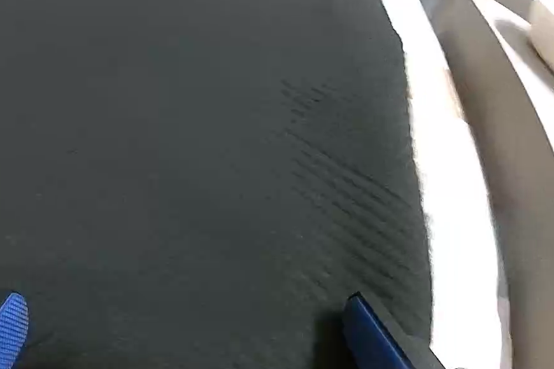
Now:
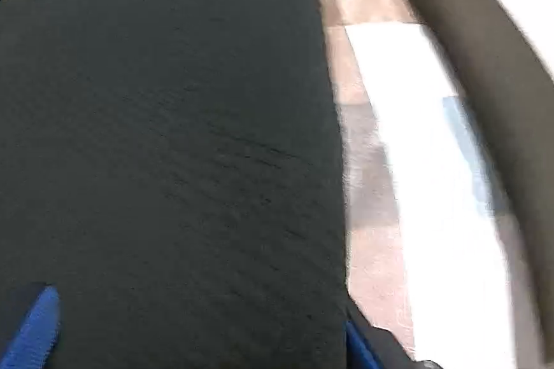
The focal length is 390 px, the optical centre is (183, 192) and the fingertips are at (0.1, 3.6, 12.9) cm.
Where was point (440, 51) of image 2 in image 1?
[478, 152]
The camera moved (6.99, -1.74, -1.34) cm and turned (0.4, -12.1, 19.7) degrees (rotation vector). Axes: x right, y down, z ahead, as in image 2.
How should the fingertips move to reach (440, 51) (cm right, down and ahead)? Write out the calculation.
Same point in image 1: (478, 152)
Lens distortion: too large to triangulate
Depth by eye ≈ 17.4 cm
Right of the camera ≈ 14.4 cm
Down from the camera ≈ -8.0 cm
From the fingertips = (right, down, depth) − fingertips = (14.4, -8.0, 17.4) − (0.1, 3.6, 12.9) = (14.3, -11.6, 4.5) cm
Between the fingers? no
